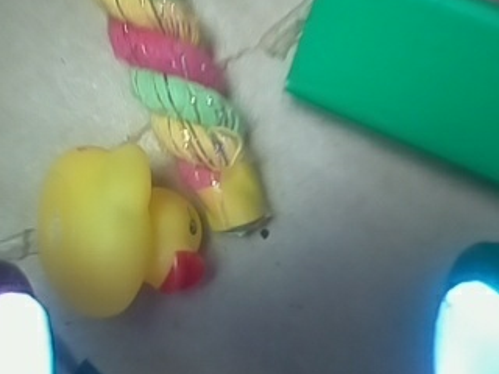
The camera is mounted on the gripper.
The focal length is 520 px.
For my lab report, what is the width of the yellow duck in cm? The yellow duck: about 2.9 cm.
What's the z-distance of the yellow duck from the camera in cm? It's about 9.2 cm away.
